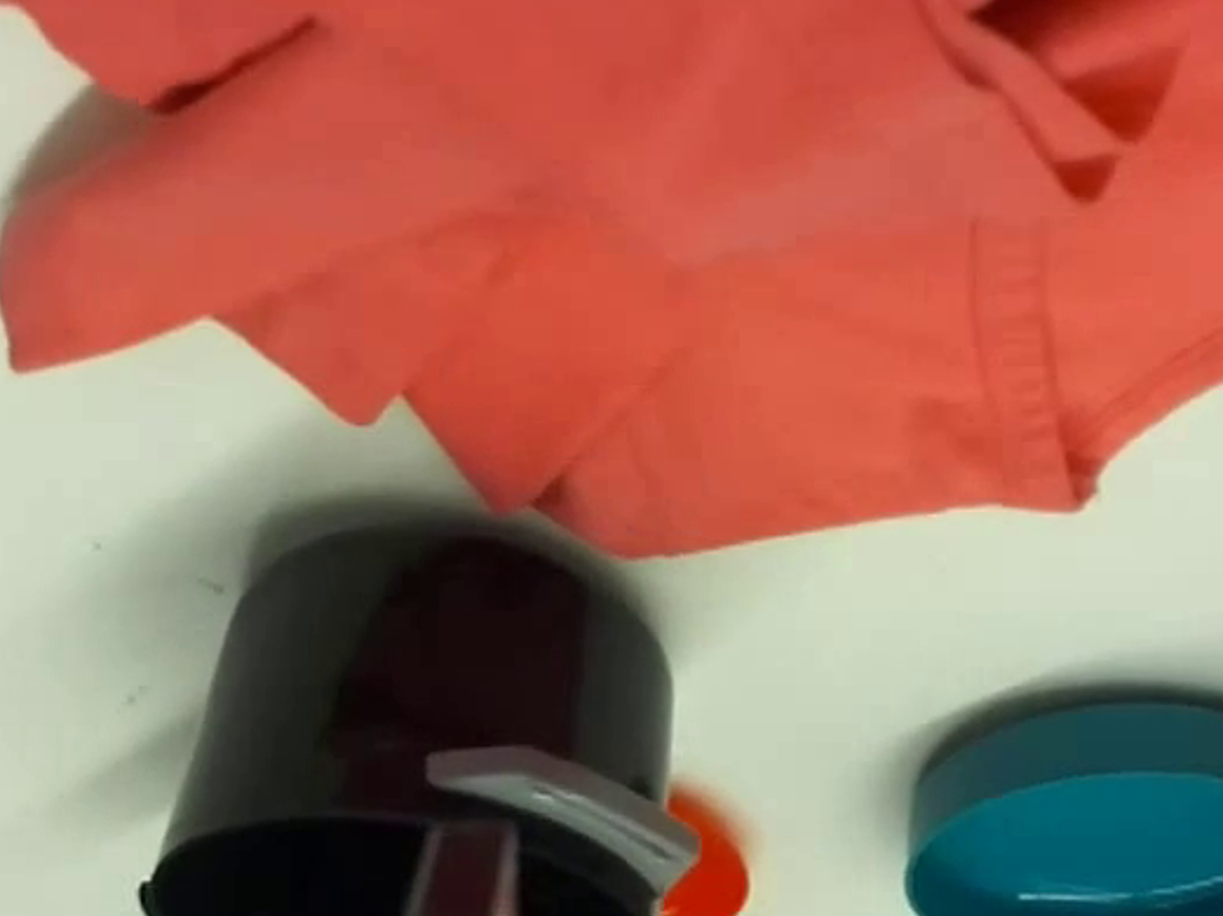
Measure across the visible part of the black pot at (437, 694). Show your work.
Physical size ≈ 10.7 cm
Edges: (188, 767), (666, 770)
Size in pixels = √((666 - 188)² + (770 - 767)²) = 478 px
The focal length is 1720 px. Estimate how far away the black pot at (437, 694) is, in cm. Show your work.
Depth = focal length · physical size / size in pixels = 1720 · 10.7 / 478 = 38.5 cm
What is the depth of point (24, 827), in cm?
54.0
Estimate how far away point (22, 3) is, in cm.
27.5
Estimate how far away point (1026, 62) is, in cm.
28.8
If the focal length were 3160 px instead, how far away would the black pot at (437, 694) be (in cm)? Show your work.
Depth = focal length · physical size / size in pixels = 3160 · 10.7 / 478 = 70.7 cm
